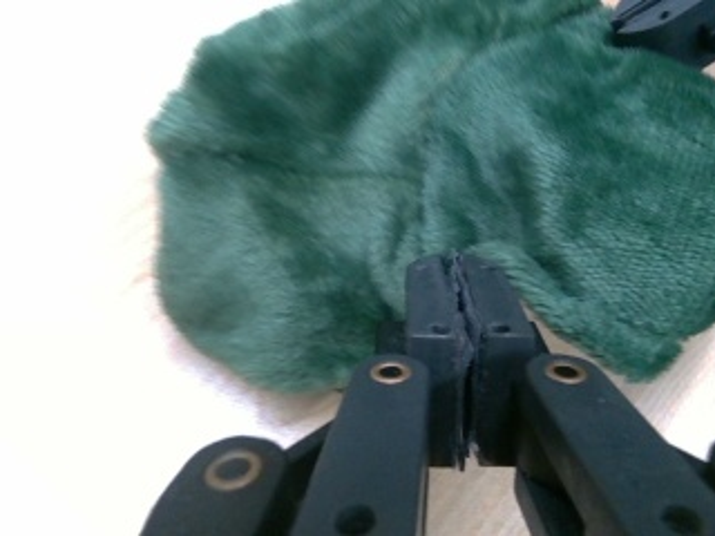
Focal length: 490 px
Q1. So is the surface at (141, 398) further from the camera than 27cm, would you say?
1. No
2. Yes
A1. 1

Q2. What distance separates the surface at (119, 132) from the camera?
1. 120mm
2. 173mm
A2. 2

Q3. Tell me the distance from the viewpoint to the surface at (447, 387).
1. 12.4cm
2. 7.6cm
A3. 2

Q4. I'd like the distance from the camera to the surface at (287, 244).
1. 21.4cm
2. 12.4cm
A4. 2

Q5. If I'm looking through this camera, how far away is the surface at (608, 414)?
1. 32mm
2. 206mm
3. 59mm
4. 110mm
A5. 3

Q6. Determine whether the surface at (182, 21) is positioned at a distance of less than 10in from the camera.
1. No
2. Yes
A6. 2

